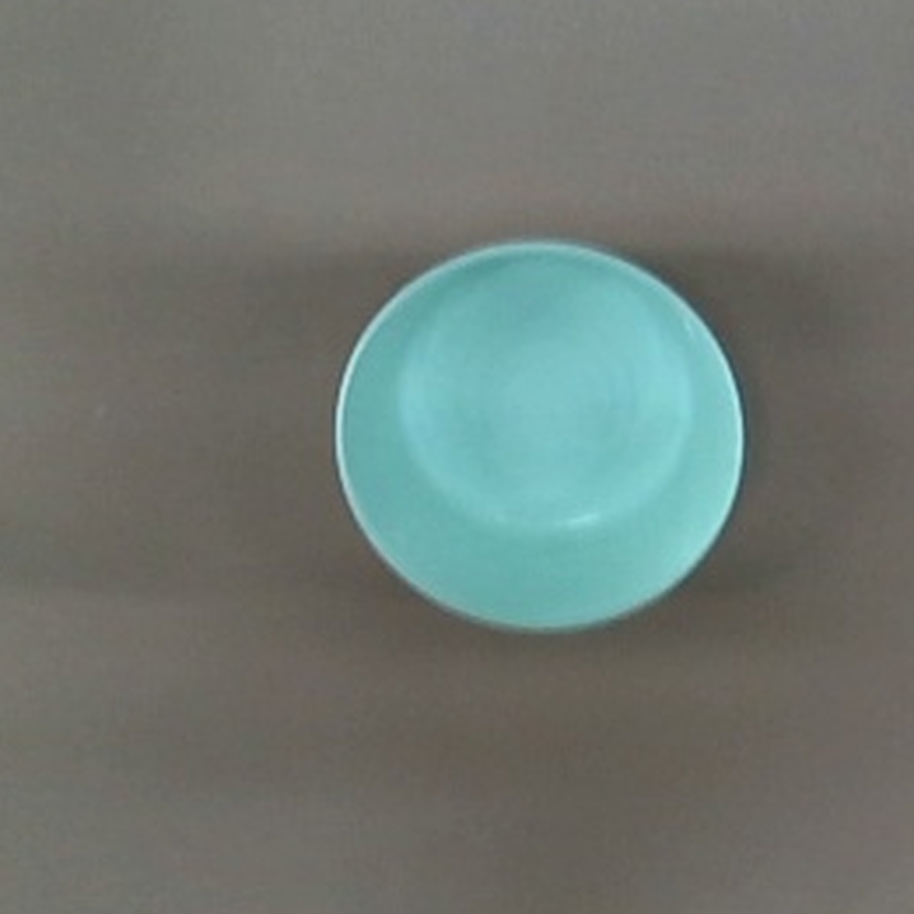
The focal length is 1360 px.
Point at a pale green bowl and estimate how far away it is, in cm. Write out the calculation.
Location: (537, 404)
Edges: (337, 435), (740, 435)
Span in pixels = 740 - 337 = 403 px
Physical span ≈ 12.3 cm
Depth = focal length · physical span / span in pixels = 1360 · 12.3 / 403 = 41.5 cm
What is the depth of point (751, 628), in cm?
48.2
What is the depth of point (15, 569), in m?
0.46
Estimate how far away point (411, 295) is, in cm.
40.1
